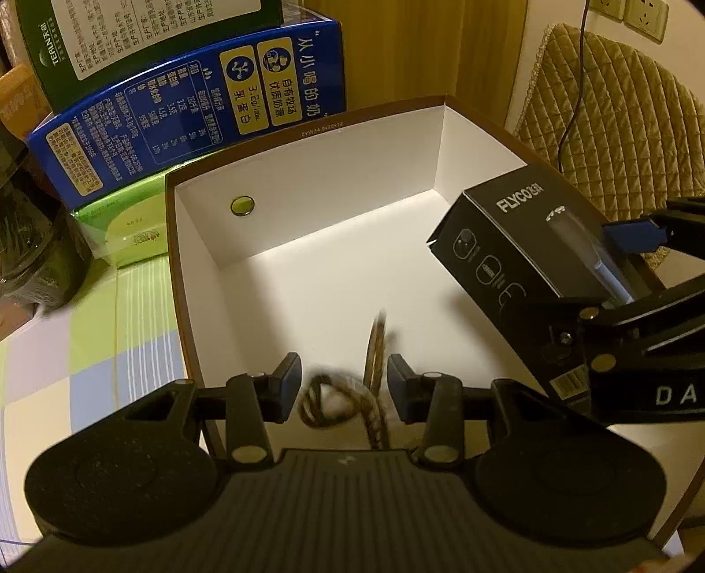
How far does the camera sit from point [414, 399]? Report lengths in cm. Return JSON.
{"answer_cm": 9.5}
What's the camera's distance to point [100, 283]? Report lengths in cm. Return JSON.
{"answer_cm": 30.4}
point [396, 309] further than 44cm from cam
Return JSON.
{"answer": false}
distance camera point [249, 327]
Report lengths in cm. Return JSON.
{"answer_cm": 26.9}
What's the camera depth reading for point [473, 135]? Report lengths in cm. Return JSON.
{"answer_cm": 24.0}
Find the depth of point [141, 188]. Report lengths in cm. Return JSON.
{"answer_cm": 24.3}
